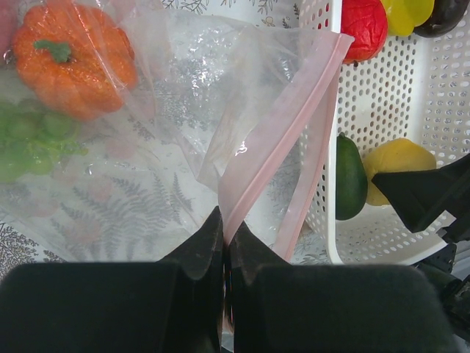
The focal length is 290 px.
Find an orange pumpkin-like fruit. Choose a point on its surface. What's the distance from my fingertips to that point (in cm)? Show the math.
Where the fingertips would meet: at (226, 214), depth ≈ 14.9 cm
Orange pumpkin-like fruit: at (74, 55), depth ≈ 22.7 cm
Ahead = object depth − fingertip depth = 22.7 − 14.9 = 7.8 cm
Right of the fingertips ≈ -12.2 cm
Down from the fingertips ≈ -11.6 cm
Straight-line distance = √(ahead² + right² + down²) = √(7.8² + (-12.2)² + (-11.6)²) = 18.6 cm
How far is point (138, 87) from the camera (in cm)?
26.4
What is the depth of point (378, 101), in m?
0.371
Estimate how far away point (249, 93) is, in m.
0.306
